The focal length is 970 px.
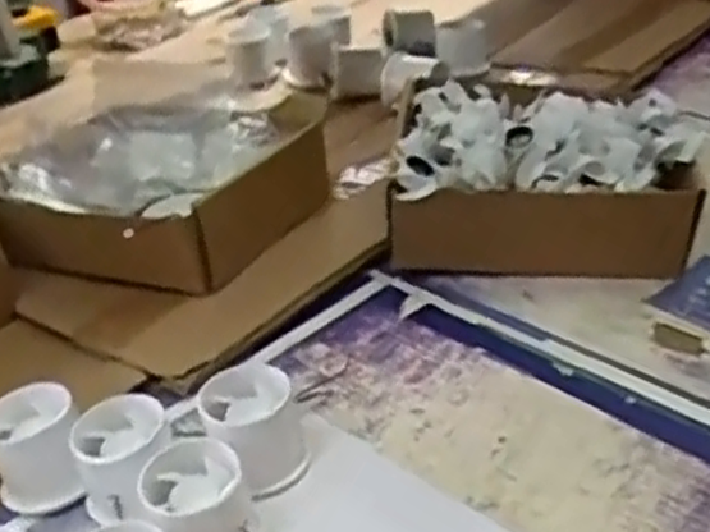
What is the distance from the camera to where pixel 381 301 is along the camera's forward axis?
2.210 ft

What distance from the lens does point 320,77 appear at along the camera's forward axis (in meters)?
1.002

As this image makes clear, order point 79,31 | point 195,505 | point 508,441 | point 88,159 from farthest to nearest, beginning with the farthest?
1. point 79,31
2. point 88,159
3. point 508,441
4. point 195,505

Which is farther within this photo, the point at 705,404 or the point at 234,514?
the point at 705,404

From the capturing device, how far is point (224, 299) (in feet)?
2.655

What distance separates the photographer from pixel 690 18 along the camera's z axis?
1.114m

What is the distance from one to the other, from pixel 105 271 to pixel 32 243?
0.228 ft

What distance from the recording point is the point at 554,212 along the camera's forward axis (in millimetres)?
642

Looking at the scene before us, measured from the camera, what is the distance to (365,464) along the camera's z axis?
21.34 inches

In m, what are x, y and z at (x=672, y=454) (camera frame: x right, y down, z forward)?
(0.172, 0.102, 0.524)

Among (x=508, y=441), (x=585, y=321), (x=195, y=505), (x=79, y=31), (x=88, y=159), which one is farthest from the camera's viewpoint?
(x=79, y=31)

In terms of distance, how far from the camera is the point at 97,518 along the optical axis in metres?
0.526

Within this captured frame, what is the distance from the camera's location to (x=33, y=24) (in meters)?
1.245

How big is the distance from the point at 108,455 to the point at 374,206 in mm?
301

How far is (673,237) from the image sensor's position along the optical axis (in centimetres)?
65.0

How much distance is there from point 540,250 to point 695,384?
146 mm

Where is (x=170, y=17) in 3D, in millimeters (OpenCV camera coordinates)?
(-245, -331, 1283)

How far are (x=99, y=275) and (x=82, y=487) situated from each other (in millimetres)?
234

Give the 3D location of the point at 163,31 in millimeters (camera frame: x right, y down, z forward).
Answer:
(-257, -314, 1292)

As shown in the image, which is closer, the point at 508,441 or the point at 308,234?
the point at 508,441

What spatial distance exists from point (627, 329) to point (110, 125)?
416 millimetres

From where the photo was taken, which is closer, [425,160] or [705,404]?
[705,404]

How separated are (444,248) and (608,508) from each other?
9.38 inches
